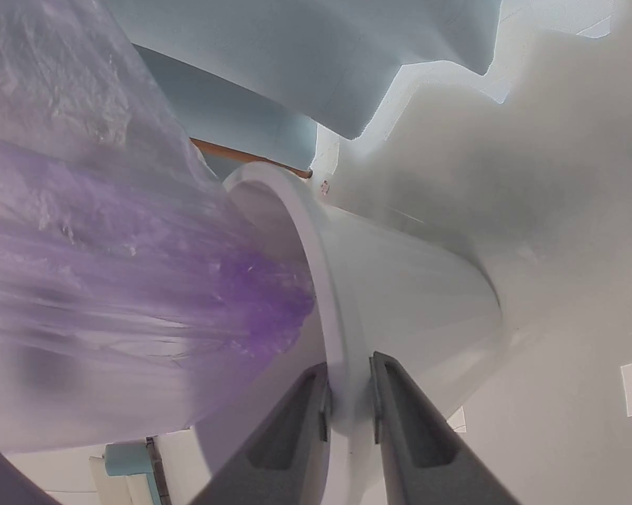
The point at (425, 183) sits 33.2 cm from the camera.
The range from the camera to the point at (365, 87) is 35.4 cm.
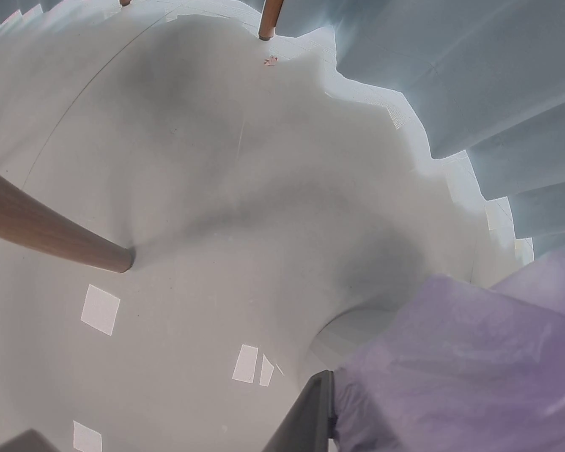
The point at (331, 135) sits 33.5 cm from the camera.
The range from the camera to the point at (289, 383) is 24.1 cm.
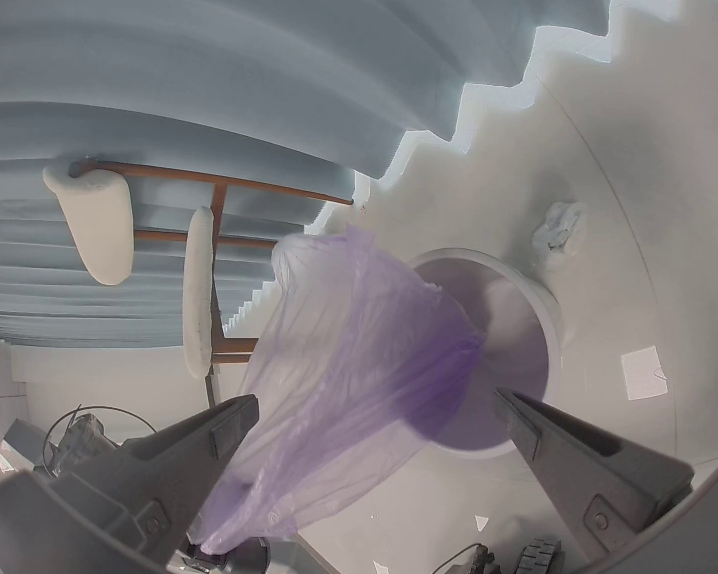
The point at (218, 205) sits 55.0 cm from the camera.
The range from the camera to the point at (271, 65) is 34.7 cm.
